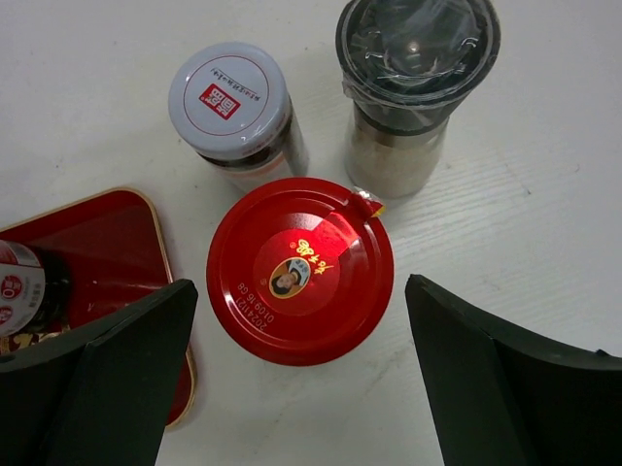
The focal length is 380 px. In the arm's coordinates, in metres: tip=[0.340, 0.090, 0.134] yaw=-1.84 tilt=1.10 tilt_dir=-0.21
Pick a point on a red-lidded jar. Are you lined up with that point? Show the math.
Red-lidded jar: at (299, 254)
Going straight down, the gripper lands at: (299, 285)
Error right in the image ≈ 0.004 m
Error up in the image ≈ 0.008 m
Image right, in the arm's axes = (cos(yaw), sin(yaw)) = (cos(-1.84), sin(-1.84)) = (-0.266, -0.964)
Image up, in the arm's axes = (-sin(yaw), cos(yaw)) = (0.964, -0.266)
Move = error right × image right + error up × image up = 0.004 × (-0.266, -0.964) + 0.008 × (0.964, -0.266) = (0.007, -0.006) m
Target = tip + move = (0.340, 0.090) + (0.007, -0.006) = (0.347, 0.084) m
Distance to move = √(0.007² + (-0.006)²) = 0.009 m
Lined up (within 0.02 m)? 0.009 < 0.02, so yes
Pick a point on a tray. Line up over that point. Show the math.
Tray: at (112, 244)
Going straight down, the gripper lands at: (299, 285)
Error right in the image ≈ -0.160 m
Error up in the image ≈ 0.045 m
Image right, in the arm's axes = (cos(yaw), sin(yaw)) = (cos(-1.84), sin(-1.84)) = (-0.266, -0.964)
Image up, in the arm's axes = (-sin(yaw), cos(yaw)) = (0.964, -0.266)
Move = error right × image right + error up × image up = -0.160 × (-0.266, -0.964) + 0.045 × (0.964, -0.266) = (0.086, 0.142) m
Target = tip + move = (0.340, 0.090) + (0.086, 0.142) = (0.426, 0.232) m
Distance to move = √(0.086² + 0.142²) = 0.166 m
Already lined up (within 0.02 m)? 0.166 ≥ 0.02, so no
